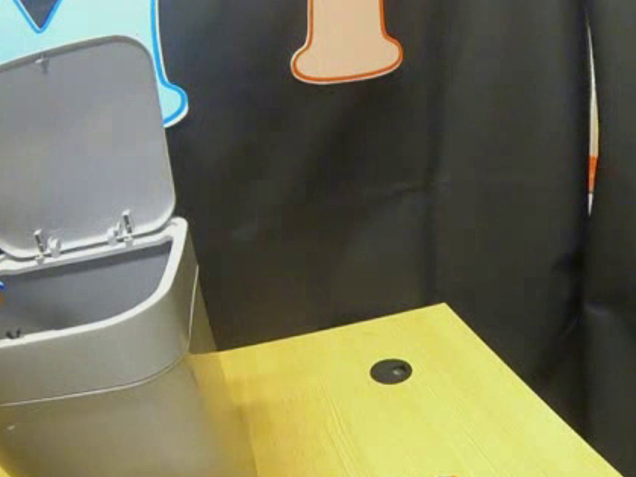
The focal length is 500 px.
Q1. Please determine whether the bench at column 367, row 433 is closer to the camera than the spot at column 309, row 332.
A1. Yes

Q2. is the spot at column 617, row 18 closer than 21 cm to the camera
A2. No

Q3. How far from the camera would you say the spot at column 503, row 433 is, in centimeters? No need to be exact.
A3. 44 cm

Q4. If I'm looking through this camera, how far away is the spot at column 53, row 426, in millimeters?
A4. 260 mm

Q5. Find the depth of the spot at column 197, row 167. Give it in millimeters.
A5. 588 mm

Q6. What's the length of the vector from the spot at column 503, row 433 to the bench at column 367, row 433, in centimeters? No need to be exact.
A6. 15 cm

